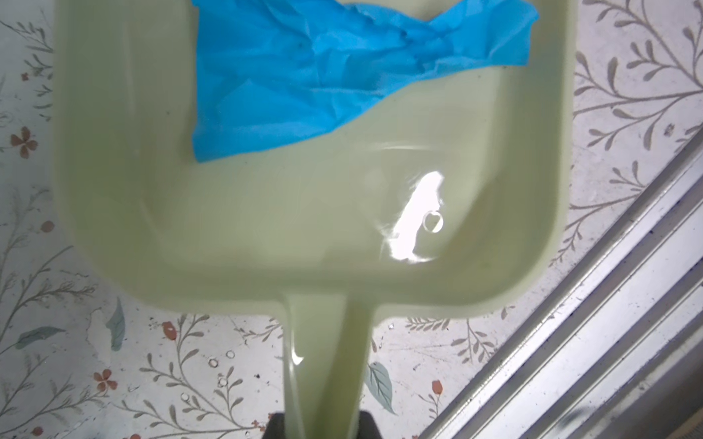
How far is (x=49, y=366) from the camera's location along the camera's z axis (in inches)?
7.24

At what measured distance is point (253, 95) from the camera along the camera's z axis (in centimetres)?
8.9

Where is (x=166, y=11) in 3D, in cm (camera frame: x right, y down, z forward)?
(-5.1, -5.4, 9.2)

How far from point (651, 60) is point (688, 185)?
59mm

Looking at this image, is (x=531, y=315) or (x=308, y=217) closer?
(x=308, y=217)

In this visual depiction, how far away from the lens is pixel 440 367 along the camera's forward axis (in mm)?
192

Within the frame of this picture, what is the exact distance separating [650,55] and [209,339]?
0.832ft

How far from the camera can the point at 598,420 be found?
0.197 meters

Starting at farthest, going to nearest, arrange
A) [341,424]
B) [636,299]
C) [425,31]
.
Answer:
[636,299] → [425,31] → [341,424]

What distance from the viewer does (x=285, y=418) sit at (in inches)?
3.13

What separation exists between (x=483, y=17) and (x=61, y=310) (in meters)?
0.242

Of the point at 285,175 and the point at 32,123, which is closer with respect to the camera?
the point at 285,175

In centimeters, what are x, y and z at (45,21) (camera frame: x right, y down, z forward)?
(-14.9, -9.0, 15.5)

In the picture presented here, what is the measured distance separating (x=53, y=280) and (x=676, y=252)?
0.333 metres

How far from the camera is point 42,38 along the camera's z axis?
0.157 meters

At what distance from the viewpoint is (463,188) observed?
10.9cm

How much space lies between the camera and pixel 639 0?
0.543ft

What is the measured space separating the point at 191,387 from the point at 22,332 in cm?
10.6

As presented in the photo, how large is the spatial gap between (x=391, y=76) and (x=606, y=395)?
0.211 meters

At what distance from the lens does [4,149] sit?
164 mm

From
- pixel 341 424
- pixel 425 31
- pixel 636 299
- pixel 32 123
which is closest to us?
pixel 341 424

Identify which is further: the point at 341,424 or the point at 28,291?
the point at 28,291

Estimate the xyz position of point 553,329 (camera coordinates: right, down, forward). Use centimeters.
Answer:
(10.8, 5.7, 19.0)
